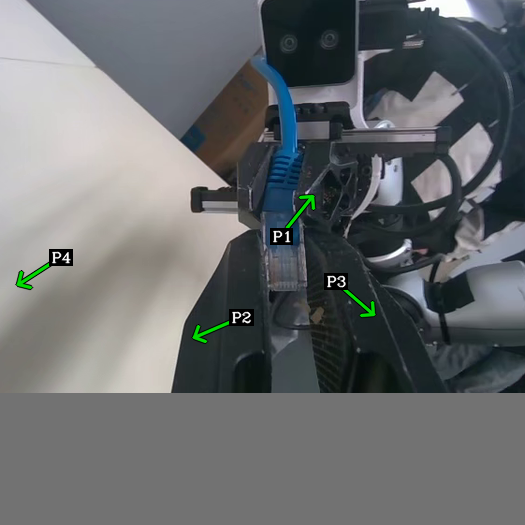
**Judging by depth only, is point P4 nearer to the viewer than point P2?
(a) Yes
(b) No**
b

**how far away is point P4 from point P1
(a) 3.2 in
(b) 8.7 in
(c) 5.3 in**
b

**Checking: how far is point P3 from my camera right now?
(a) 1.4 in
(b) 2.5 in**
b

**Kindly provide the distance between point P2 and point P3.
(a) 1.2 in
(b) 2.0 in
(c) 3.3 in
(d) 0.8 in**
a

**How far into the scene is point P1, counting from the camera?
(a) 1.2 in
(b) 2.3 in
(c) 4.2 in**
c

